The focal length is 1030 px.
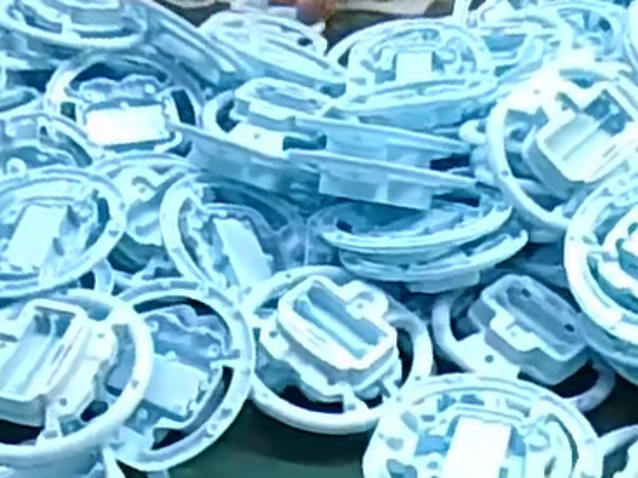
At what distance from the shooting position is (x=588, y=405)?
21.60 inches

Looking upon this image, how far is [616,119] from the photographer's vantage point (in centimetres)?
58.7

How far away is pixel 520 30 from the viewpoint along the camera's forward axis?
30.41 inches

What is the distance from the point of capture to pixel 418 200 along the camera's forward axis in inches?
22.96

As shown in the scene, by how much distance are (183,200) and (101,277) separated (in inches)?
2.50

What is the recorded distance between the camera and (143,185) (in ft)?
2.071

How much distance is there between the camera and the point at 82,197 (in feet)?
2.033

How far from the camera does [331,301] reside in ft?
1.777

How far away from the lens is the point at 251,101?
690 millimetres

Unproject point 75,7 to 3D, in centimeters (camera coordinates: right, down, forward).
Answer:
(-16.5, -15.5, 72.7)

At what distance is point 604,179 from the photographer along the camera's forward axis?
562 mm

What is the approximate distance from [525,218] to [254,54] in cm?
28.5

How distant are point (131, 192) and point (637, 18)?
14.90 inches

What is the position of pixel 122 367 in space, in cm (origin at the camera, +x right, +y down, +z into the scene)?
(-10.3, 6.8, 53.8)

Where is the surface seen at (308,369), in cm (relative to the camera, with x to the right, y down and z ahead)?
(-0.5, 6.7, 51.8)

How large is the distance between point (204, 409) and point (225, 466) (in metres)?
0.031
